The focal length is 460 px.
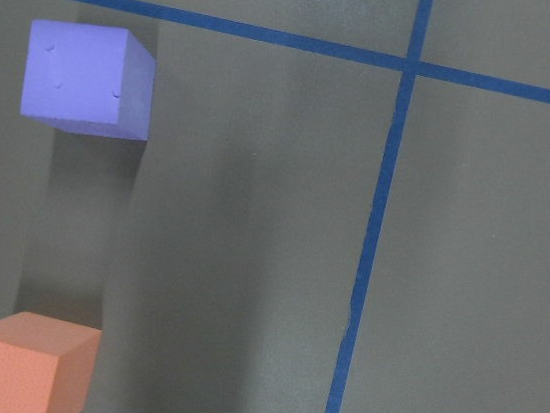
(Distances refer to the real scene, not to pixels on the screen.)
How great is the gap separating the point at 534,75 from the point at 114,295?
1.144 feet

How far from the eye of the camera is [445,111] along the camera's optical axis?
335 mm

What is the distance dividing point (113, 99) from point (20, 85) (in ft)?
0.371

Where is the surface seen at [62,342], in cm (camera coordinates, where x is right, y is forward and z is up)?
(-13.8, 30.1, -8.9)

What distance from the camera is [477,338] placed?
33.2 cm

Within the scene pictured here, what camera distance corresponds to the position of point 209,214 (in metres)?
0.339

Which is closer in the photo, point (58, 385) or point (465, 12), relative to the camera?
point (58, 385)

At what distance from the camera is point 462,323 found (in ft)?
1.091

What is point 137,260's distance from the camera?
0.340 m

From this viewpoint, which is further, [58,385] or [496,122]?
[496,122]

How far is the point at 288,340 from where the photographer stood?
33.6 cm

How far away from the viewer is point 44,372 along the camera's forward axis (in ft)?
0.909

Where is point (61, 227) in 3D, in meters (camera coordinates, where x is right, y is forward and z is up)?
(-0.158, 0.342, -0.016)

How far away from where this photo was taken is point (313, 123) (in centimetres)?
33.8

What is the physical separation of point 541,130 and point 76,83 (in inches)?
12.63

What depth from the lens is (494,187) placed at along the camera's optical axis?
1.093 feet

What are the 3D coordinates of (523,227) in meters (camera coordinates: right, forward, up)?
(0.181, 0.332, -0.016)

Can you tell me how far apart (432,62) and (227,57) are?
0.151 meters

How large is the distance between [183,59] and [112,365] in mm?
232

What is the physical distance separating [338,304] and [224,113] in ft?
0.536

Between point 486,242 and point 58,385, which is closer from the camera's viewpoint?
point 58,385
